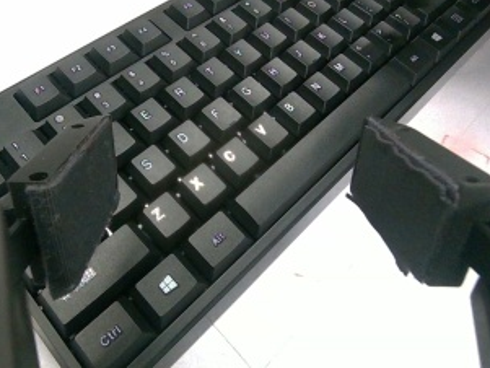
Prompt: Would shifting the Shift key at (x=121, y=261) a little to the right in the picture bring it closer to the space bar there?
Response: yes

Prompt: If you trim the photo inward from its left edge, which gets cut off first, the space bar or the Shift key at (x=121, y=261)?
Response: the Shift key

